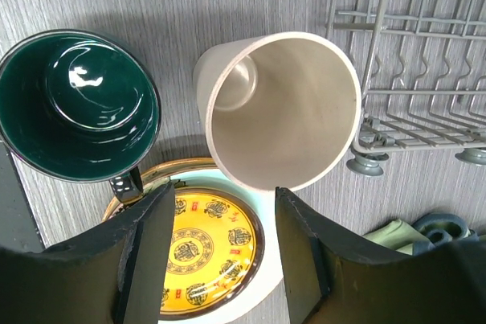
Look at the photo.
Wiping the photo from its right edge toward its left edge, which gets reached sooner, the dark green mug or the beige cup?
the beige cup

Which of left or right would make the claim 'the dark green mug isn't on the gripper's ___' a lie, judging by the camera view?
left

